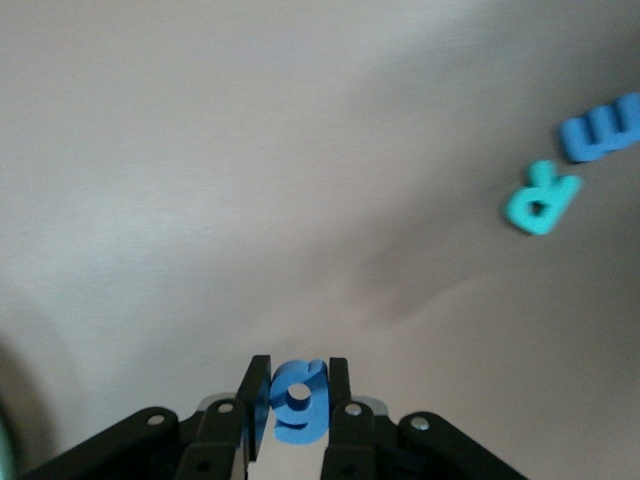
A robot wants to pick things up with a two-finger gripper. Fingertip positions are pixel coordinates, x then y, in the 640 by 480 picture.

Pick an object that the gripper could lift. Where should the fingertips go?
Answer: [[477, 176], [595, 218]]

